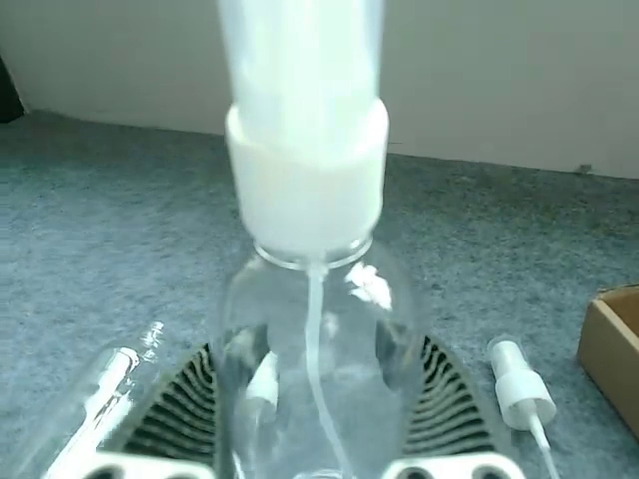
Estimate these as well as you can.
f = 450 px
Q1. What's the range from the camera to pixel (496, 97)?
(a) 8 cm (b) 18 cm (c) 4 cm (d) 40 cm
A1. d

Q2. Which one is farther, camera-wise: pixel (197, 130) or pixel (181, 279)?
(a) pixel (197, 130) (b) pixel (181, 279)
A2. a

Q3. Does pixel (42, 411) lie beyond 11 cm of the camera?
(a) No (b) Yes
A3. b

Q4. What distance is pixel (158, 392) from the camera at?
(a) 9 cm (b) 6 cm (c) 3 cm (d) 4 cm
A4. a

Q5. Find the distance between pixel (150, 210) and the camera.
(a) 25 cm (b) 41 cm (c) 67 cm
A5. b

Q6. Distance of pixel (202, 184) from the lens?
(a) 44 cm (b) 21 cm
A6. a

